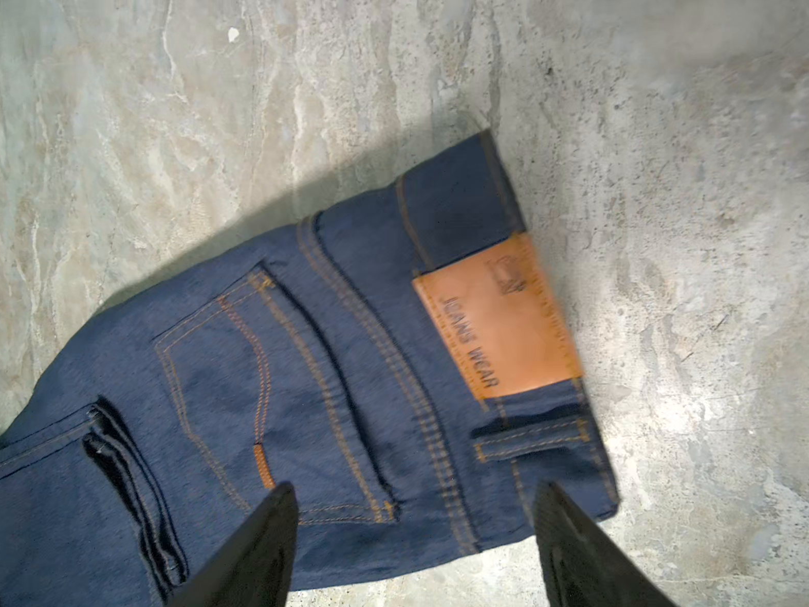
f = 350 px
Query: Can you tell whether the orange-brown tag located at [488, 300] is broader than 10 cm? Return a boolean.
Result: false
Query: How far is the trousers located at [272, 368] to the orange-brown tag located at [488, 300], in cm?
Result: ~13.5 cm
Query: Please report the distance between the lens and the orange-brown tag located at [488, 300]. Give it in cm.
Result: ~16.5 cm
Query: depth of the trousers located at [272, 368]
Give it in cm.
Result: ~21.2 cm
